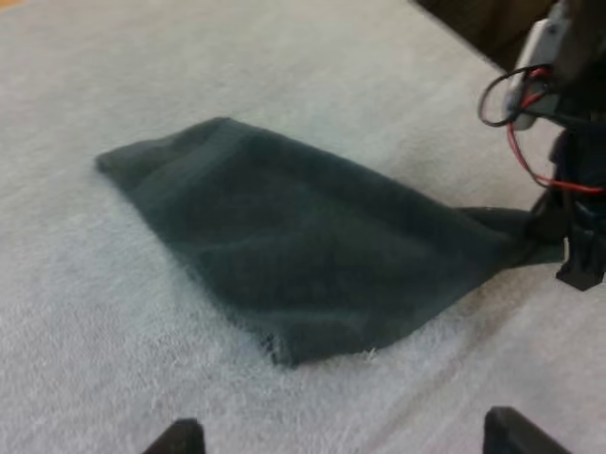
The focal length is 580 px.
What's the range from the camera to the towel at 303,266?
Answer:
16.3 in.
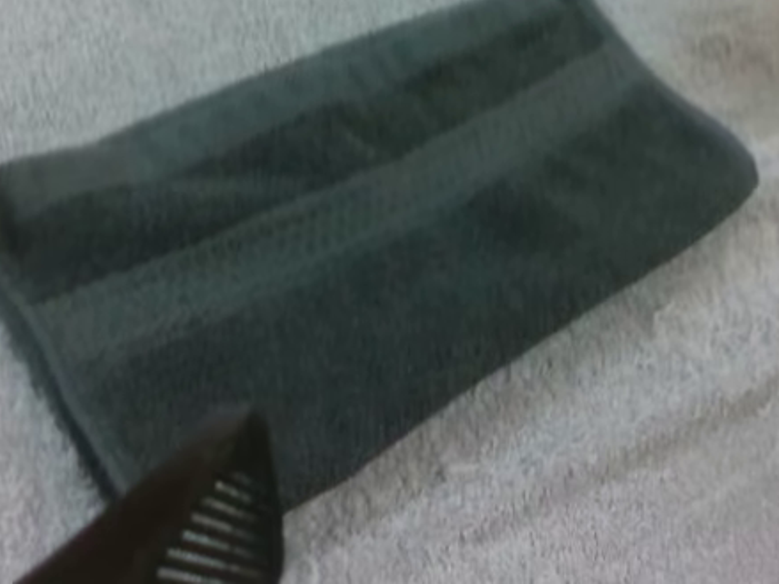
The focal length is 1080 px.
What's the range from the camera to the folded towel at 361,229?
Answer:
15.0 in.
